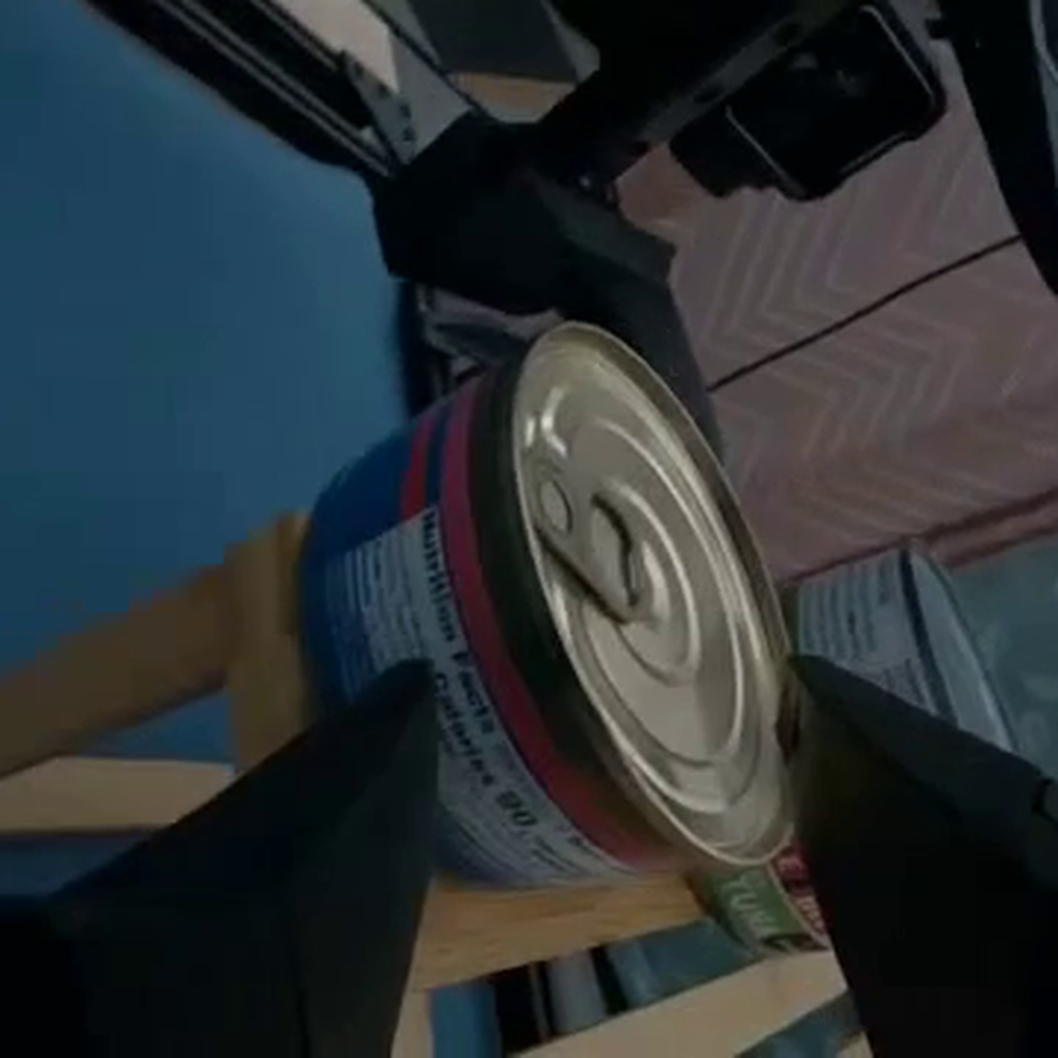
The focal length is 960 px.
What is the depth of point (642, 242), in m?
0.23
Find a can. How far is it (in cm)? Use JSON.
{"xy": [527, 548], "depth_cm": 12.0}
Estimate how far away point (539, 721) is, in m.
0.12
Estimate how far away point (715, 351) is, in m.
1.63
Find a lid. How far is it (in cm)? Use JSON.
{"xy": [645, 559], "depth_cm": 14.8}
